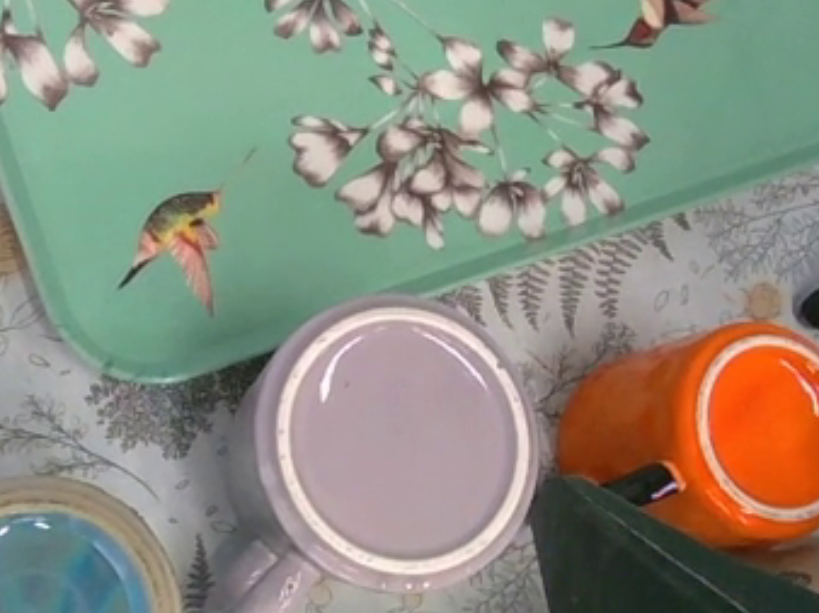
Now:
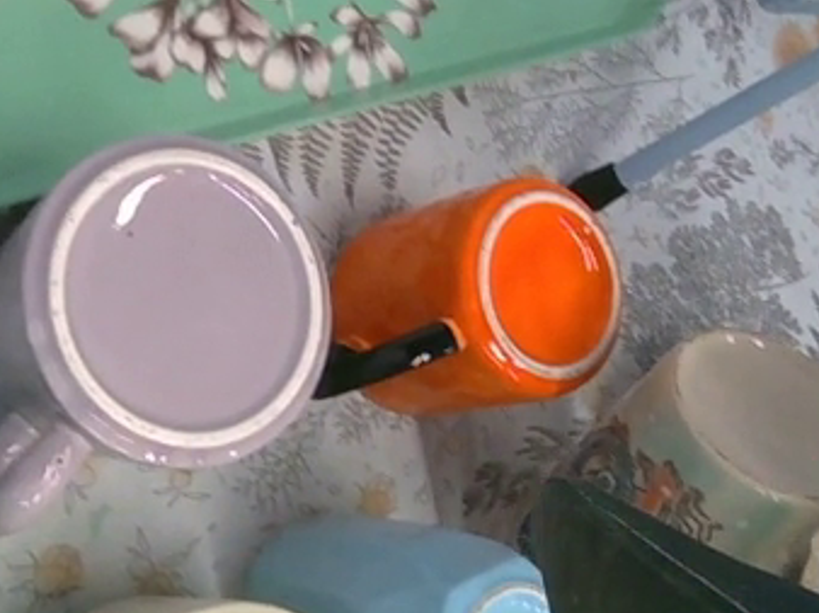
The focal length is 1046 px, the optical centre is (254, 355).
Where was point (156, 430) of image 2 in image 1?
[374, 558]
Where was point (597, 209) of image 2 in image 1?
out of view
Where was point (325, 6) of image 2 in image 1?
[537, 152]
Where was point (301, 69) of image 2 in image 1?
[516, 212]
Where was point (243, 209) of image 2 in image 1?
[449, 357]
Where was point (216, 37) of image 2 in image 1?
[433, 192]
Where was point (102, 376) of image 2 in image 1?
[325, 512]
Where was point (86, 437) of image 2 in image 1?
[313, 565]
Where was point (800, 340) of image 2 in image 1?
out of view
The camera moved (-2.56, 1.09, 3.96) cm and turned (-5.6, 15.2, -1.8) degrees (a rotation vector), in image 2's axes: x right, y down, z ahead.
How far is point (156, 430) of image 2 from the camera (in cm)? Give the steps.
In image 1: (374, 558)
Lens distortion: small
With the camera's turn undone = (374, 558) rotated by (5.6, -15.2, 1.8) degrees = (90, 453)
Disparity in x = 90 − 156 = -66 px
Pixels from centre = 90 − 254 = -164 px
Depth = (focal length × move right − pixels from centre × move ahead) / disparity = (1046 × (-2.56) − (-164) × 3.96) / (-66) = (-2677.76 − (-649.44)) / (-66) = -2028.32 / (-66) = 30.7 cm
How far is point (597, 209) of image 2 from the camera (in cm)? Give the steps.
In image 1: out of view, so can't triangulate
Depth by eye ≈ 50.0 cm
